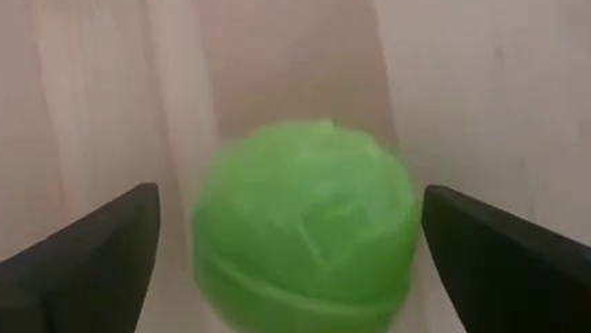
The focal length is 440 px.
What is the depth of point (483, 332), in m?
0.08
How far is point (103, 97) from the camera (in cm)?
12.2
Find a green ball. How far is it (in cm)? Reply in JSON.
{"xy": [308, 208], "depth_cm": 8.8}
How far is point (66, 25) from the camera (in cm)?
12.2
